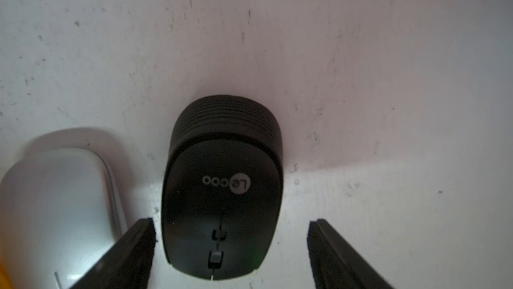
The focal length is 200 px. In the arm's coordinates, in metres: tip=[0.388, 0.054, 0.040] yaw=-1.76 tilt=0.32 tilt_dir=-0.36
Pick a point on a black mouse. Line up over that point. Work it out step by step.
Black mouse: pixel (221, 201)
Spot straight below the gripper: (237, 231)
Error right in the image: about -0.007 m
Error up in the image: about 0.016 m
Image right, in the arm's axes = (cos(yaw), sin(yaw)) = (cos(-1.76), sin(-1.76)) = (-0.188, -0.982)
Image up, in the arm's axes = (-sin(yaw), cos(yaw)) = (0.982, -0.188)
Move = error right * image right + error up * image up = -0.007 * (-0.188, -0.982) + 0.016 * (0.982, -0.188) = (0.017, 0.004) m
Target = tip + move = (0.388, 0.054) + (0.017, 0.004) = (0.405, 0.058) m
Distance to move = sqrt(0.017^2 + 0.004^2) = 0.017 m
Lined up to begin with (within 0.02 m)? 0.017 < 0.02, so yes
